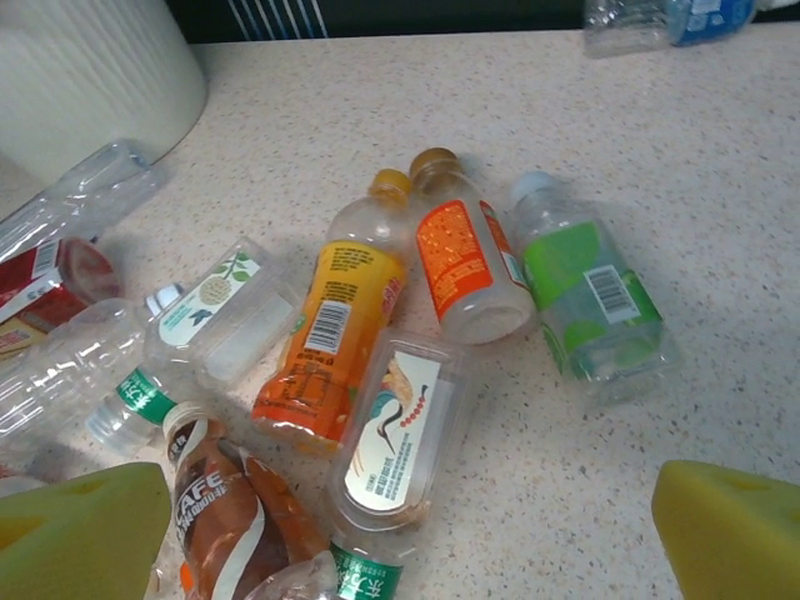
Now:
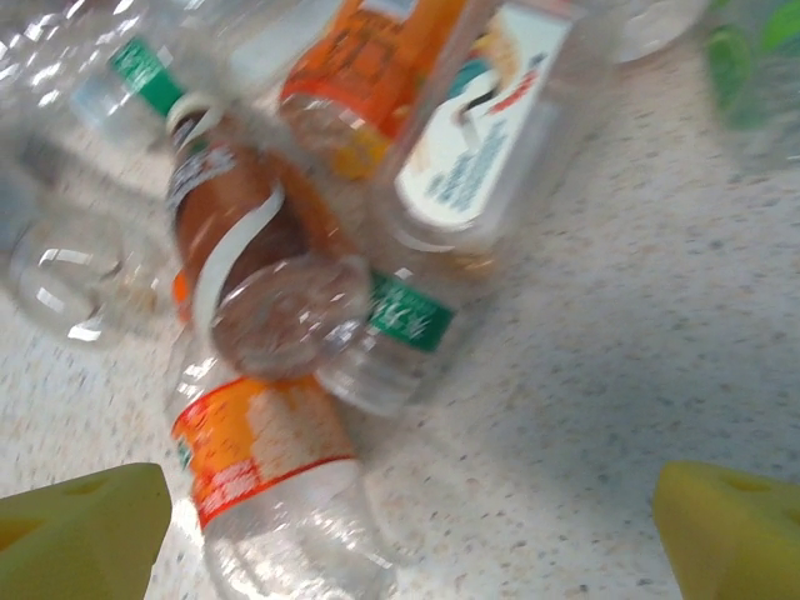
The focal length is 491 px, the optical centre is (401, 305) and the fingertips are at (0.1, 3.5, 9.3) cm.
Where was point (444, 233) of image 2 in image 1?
[384, 516]
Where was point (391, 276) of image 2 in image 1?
[350, 551]
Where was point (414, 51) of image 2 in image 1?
[345, 372]
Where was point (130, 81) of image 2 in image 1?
[133, 405]
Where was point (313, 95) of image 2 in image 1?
[277, 419]
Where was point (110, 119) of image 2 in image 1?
[115, 434]
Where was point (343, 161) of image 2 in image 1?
[302, 445]
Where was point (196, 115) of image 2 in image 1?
[188, 427]
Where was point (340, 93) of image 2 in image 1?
[297, 415]
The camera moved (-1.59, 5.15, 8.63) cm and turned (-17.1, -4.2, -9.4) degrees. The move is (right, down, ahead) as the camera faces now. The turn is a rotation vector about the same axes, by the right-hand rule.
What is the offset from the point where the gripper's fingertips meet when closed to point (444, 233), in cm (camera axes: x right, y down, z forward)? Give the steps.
Same point in image 1: (384, 516)
Lens distortion: small
Corrected for the turn = (384, 516) rotated by (17.1, 4.2, 9.4) degrees = (400, 356)
Parallax in y = 356 - 233 = 123 px
Pixels from centre = 356 - 305 = 51 px
Depth = (focal length * move down - pixels from centre * move ahead) / parallax = (491 * 5.15 - 51 * 8.63) / 123 = (2528.65 - 440.13) / 123 = 2088.52 / 123 = 17.0 cm
Right of the camera = (x - centre x) * depth / focal length = (444 - 401) * 17.0 / 491 = 1.5 cm
Down from the camera = (y - centre y) * depth / focal length = (233 - 305) * 17.0 / 491 = -2.5 cm
From the fingertips = (right, down, depth) - fingertips = (1.5, -2.5, 17.0) - (0.1, 3.5, 9.3) = (1.4, -6.0, 7.7) cm
Would closing now pinch that exact spot? no
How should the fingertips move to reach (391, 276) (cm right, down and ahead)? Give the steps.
Same point in image 1: (350, 551)
Lens distortion: small
Corrected for the turn = (350, 551) rotated by (17.1, 4.2, 9.4) degrees = (365, 379)
Parallax in y = 379 - 276 = 103 px
Pixels from centre = 379 - 305 = 74 px
Depth = (focal length * move down - pixels from centre * move ahead) / parallax = (491 * 5.15 - 74 * 8.63) / 103 = (2528.65 - 638.62) / 103 = 1890.03 / 103 = 18.3 cm
Right of the camera = (x - centre x) * depth / focal length = (391 - 401) * 18.3 / 491 = -0.4 cm
Down from the camera = (y - centre y) * depth / focal length = (276 - 305) * 18.3 / 491 = -1.1 cm
From the fingertips = (right, down, depth) - fingertips = (-0.4, -1.1, 18.3) - (0.1, 3.5, 9.3) = (-0.5, -4.6, 9.0) cm
Would closing now pinch that exact spot? no
